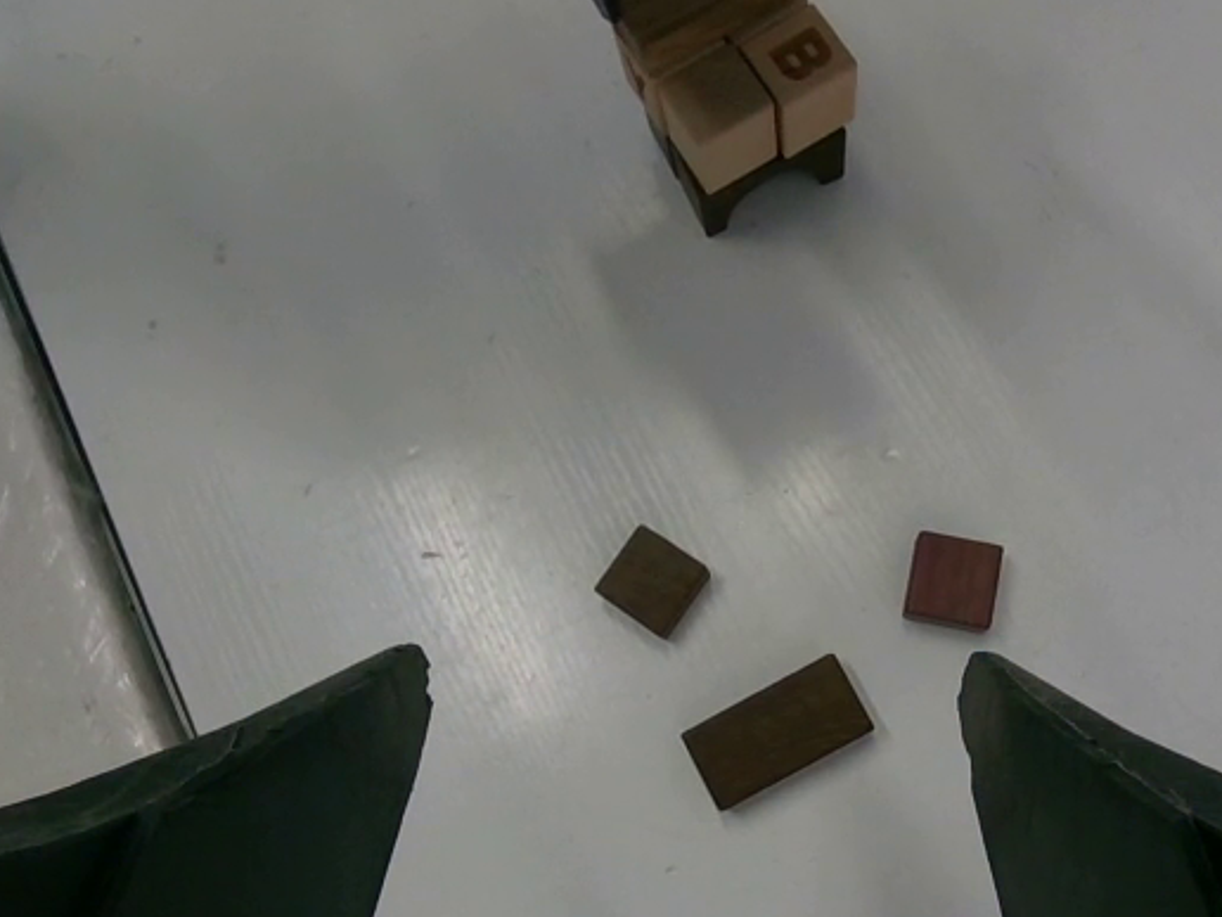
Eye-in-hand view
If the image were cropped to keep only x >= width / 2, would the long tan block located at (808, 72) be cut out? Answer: no
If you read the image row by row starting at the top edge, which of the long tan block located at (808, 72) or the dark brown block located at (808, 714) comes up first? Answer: the long tan block
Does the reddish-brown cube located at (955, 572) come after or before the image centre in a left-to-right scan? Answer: after
